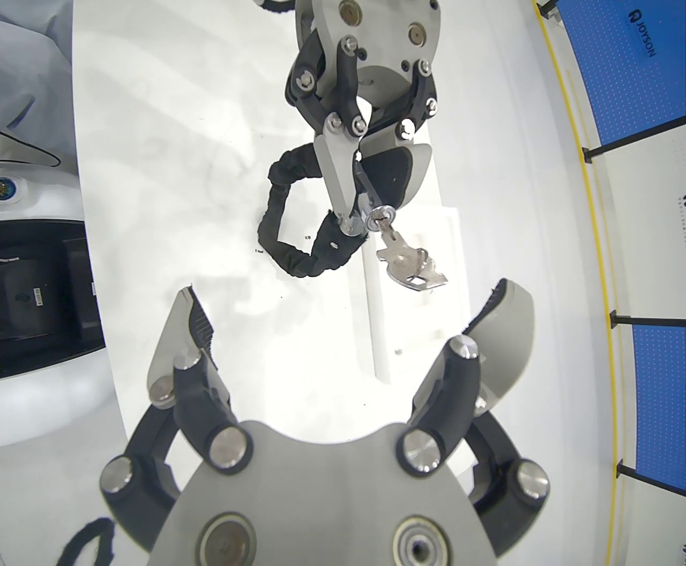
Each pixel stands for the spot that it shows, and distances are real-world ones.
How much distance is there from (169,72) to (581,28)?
137.14 inches

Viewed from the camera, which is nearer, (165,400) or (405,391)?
(165,400)

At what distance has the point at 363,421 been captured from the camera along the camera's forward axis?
450 millimetres

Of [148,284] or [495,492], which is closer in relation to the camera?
[495,492]

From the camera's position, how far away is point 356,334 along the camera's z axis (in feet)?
1.493

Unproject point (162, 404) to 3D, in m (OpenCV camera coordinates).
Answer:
(-0.052, 0.040, 0.075)

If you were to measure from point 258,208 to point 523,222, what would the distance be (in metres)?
1.920

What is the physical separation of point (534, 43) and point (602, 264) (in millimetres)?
2057

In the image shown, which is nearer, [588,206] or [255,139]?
[255,139]

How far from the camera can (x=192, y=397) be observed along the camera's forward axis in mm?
71

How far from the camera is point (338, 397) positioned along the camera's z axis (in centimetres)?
43.5

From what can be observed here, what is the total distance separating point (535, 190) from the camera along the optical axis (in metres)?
1.774

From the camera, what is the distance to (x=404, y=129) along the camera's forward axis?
5.58 inches

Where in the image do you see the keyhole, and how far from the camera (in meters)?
(378,216), 0.143 meters

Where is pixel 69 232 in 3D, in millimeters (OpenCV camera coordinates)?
(-548, -83, 501)

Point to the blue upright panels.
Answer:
[633, 63]

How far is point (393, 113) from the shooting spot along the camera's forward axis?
0.147 meters

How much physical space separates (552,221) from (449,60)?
1364mm

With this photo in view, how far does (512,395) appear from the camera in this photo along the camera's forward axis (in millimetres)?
1492
